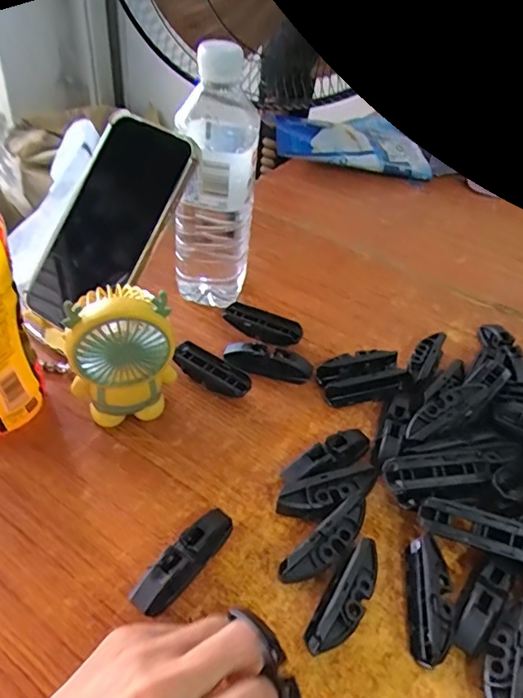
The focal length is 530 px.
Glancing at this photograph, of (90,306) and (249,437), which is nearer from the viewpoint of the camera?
(90,306)

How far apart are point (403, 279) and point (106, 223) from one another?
1.023ft

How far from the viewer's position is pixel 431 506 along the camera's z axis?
33.9 cm

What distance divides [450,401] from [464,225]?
34.1 centimetres

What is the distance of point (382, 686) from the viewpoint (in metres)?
0.285

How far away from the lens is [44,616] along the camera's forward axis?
294 millimetres

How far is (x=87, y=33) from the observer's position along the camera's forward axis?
132.2 cm

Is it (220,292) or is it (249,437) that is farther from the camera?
(220,292)

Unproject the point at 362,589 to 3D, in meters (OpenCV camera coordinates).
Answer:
(0.057, 0.137, 0.304)

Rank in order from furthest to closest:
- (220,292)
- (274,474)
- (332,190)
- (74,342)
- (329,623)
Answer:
(332,190), (220,292), (274,474), (74,342), (329,623)

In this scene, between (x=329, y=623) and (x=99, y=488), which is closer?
(x=329, y=623)

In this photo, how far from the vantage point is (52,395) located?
1.328ft

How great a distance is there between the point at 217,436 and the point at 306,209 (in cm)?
37.5

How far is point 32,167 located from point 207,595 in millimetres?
1103

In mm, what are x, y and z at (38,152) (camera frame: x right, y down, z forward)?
(-482, -425, 1157)

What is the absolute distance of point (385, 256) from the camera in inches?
23.33

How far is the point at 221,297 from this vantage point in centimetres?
51.3

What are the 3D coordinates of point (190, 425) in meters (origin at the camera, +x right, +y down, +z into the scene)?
(-0.053, 0.057, 0.400)

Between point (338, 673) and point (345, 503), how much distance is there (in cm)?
9.3

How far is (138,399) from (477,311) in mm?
349

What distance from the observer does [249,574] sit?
322 millimetres

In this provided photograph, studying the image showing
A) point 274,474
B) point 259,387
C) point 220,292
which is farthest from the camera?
point 220,292

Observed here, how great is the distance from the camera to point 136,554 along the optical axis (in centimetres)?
32.2
